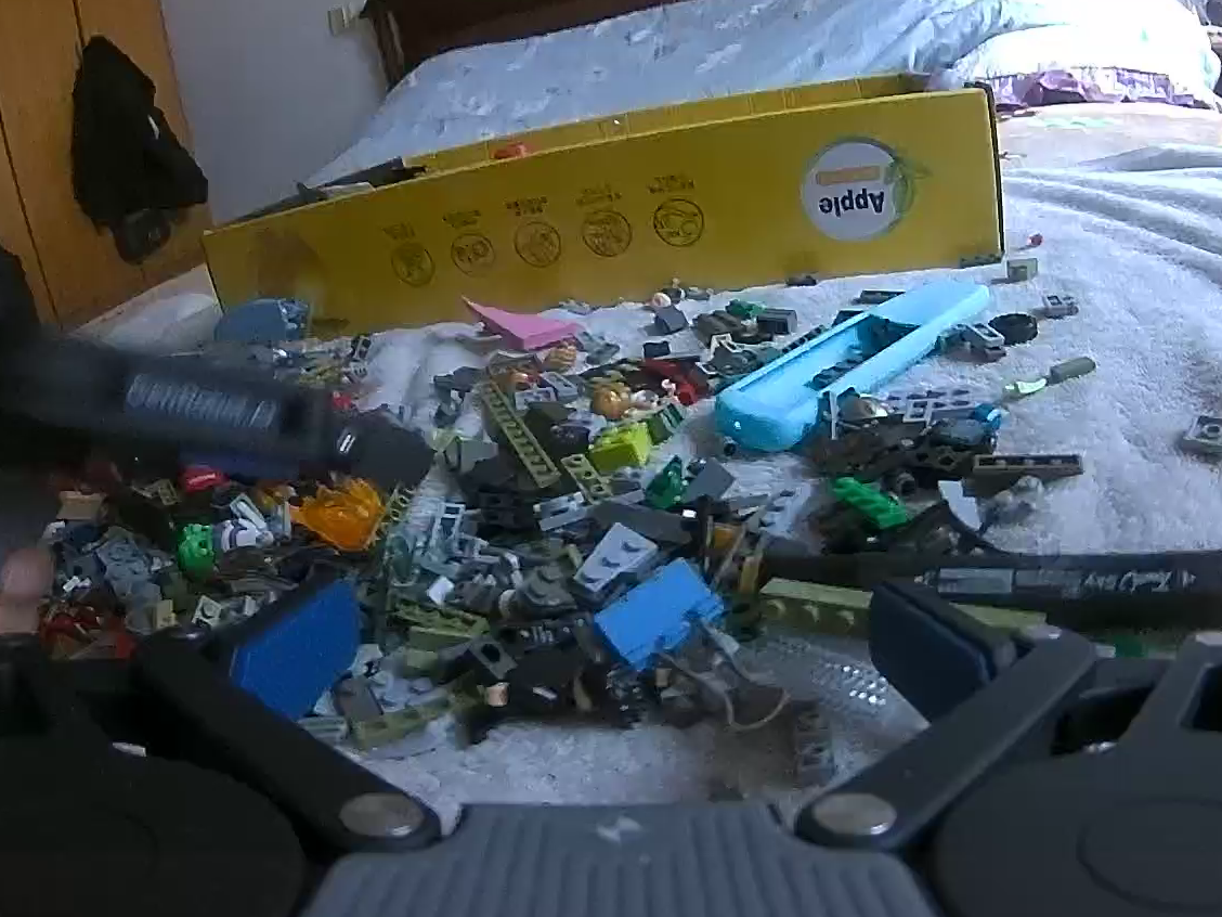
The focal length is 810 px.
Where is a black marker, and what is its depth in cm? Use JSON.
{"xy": [1062, 571], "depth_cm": 15.2}
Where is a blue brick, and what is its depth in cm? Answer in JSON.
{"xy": [660, 621], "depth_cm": 17.3}
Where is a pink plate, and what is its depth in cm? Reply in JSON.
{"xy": [519, 325], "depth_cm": 39.7}
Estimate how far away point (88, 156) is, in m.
2.11
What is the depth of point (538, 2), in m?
2.10
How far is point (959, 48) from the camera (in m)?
1.22
